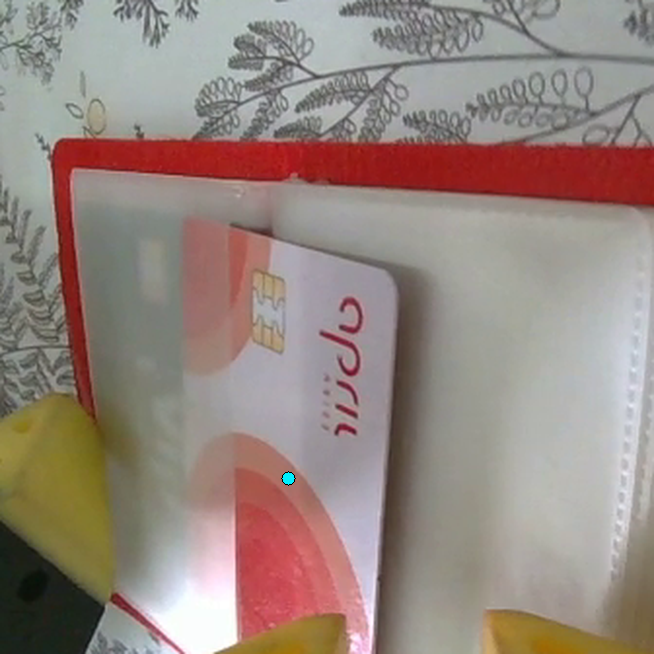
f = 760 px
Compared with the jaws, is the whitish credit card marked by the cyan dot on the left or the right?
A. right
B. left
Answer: B
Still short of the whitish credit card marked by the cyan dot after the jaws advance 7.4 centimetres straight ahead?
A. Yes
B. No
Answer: B
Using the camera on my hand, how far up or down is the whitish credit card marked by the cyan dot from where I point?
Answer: 0.4 centimetres up
